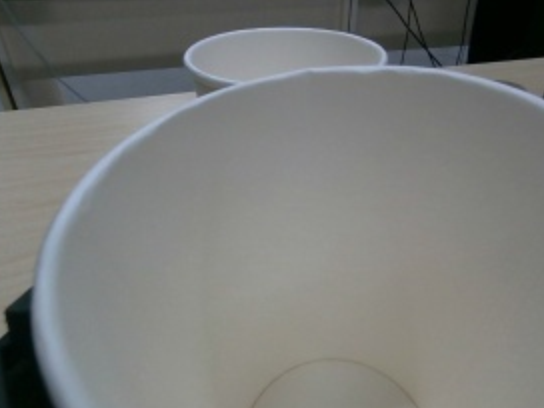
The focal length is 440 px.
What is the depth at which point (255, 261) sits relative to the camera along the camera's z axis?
0.130 metres

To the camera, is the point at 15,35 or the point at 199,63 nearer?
the point at 199,63

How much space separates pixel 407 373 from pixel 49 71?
1.593 metres

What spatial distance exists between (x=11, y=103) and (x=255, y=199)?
162.1 cm

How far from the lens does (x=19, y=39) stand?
1378 millimetres

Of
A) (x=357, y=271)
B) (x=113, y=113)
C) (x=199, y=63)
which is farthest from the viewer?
(x=113, y=113)

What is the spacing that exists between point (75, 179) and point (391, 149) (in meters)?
0.264

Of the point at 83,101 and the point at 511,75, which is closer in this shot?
the point at 511,75

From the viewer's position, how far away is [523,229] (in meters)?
0.093

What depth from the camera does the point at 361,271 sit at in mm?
141

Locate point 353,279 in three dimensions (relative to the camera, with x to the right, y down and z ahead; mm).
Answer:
(27, 25, 143)

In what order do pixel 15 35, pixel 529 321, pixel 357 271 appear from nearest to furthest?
pixel 529 321 → pixel 357 271 → pixel 15 35

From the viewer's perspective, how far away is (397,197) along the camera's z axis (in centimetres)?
12.3

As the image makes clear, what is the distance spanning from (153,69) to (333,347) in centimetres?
153.2

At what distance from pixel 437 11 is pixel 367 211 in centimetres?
180.0

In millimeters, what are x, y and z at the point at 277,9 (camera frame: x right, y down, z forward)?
(20, -687, 1532)

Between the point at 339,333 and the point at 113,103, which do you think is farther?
the point at 113,103

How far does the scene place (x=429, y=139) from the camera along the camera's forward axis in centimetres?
10.8

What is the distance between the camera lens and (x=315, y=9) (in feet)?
5.142

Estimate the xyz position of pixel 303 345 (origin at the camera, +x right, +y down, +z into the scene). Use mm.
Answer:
(12, 51, 157)

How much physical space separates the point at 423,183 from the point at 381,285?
41mm

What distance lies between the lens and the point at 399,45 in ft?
5.567

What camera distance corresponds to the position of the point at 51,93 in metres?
1.491
